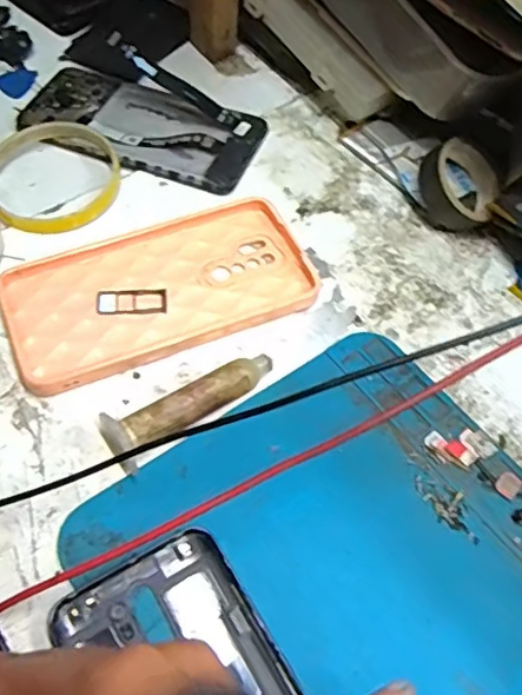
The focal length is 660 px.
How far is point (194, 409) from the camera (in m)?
0.307
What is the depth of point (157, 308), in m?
0.361
